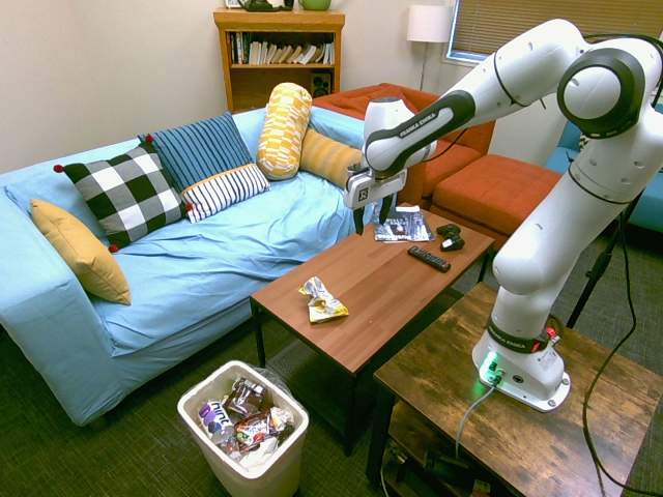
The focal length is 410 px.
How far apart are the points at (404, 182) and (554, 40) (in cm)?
52.2
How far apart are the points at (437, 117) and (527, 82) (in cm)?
15.2
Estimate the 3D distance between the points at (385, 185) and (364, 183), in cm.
8.7
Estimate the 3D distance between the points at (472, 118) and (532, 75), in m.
0.112
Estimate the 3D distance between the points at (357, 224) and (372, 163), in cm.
25.6
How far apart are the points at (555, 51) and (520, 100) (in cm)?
9.2
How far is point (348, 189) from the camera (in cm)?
99.0
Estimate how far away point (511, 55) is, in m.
0.661
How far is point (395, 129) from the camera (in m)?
0.809
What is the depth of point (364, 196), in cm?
101.6
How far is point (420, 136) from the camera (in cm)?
77.9
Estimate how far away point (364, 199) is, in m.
1.022
